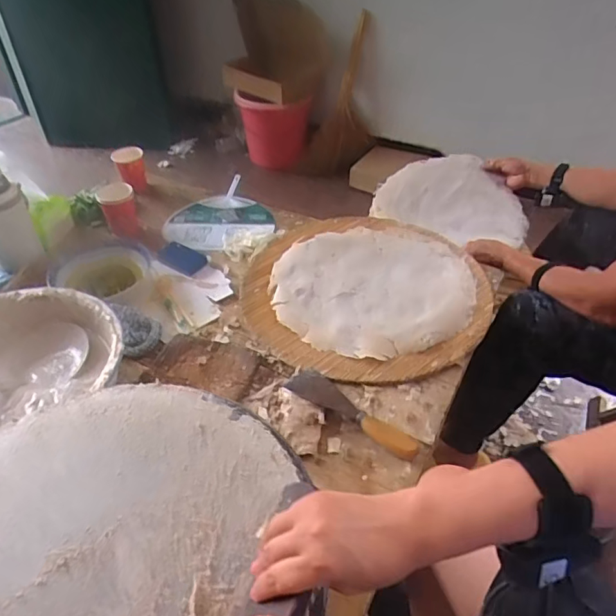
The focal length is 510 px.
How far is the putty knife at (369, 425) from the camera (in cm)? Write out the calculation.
Opposite edges: (292, 375), (418, 452)
Actual span across the view ≈ 20.7 cm
Apparent span = √((418 − 292)² + (452 − 375)²) = 148 px
Distance from the camera = focal length × actual span ÷ apparent span = 510 × 20.7 ÷ 148 = 71.3 cm
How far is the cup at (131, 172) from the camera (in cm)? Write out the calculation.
Opposite edges: (137, 146), (137, 193)
Actual span across the view ≈ 11.4 cm
Apparent span = 193 − 146 = 47 px
Distance from the camera = focal length × actual span ÷ apparent span = 510 × 11.4 ÷ 47 = 123.7 cm
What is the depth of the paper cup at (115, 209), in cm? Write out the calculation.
Opposite edges: (111, 182), (134, 237)
Actual span across the view ≈ 12.7 cm
Apparent span = √((134 − 111)² + (237 − 182)²) = 60 px
Distance from the camera = focal length × actual span ÷ apparent span = 510 × 12.7 ÷ 60 = 108.0 cm
